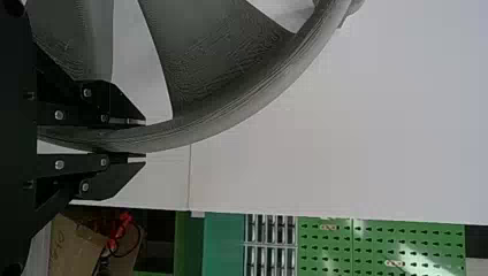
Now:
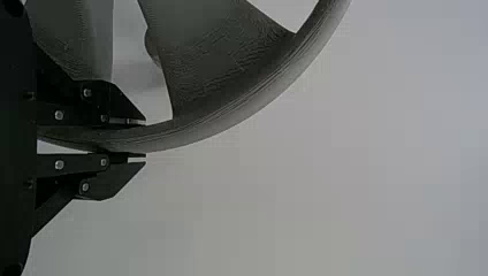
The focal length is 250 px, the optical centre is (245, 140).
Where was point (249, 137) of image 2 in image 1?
[396, 82]
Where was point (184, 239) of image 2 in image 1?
[341, 177]
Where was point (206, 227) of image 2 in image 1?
[361, 166]
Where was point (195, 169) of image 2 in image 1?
[346, 114]
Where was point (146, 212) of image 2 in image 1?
[304, 153]
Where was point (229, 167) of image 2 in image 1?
[379, 111]
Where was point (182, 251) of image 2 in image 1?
[340, 187]
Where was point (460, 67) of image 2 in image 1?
out of view
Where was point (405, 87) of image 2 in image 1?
out of view
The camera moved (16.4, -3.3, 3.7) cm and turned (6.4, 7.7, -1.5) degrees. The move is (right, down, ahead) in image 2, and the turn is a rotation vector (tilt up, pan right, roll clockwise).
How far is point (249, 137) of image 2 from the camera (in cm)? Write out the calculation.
Same point in image 1: (396, 82)
Lens distortion: small
Without the rotation = (396, 82) rotated by (-6.4, -7.7, 1.5) degrees = (352, 117)
Disparity in x = 352 - 249 = 103 px
Pixels from centre = 352 - 245 = 107 px
Depth = (focal length * move right - pixels from centre * move ahead) / disparity = (250 * 16.4 - 107 * 3.7) / 103 = (4100 - 395.9) / 103 = 3704.1 / 103 = 36.0 cm
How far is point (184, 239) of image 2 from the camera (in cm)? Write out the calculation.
Same point in image 1: (341, 177)
Lens distortion: small
Without the rotation = (341, 177) rotated by (-6.4, -7.7, 1.5) degrees = (305, 206)
Disparity in x = 305 - 184 = 121 px
Pixels from centre = 305 - 245 = 60 px
Depth = (focal length * move right - pixels from centre * move ahead) / disparity = (250 * 16.4 - 60 * 3.7) / 121 = (4100 - 222) / 121 = 3878 / 121 = 32.0 cm
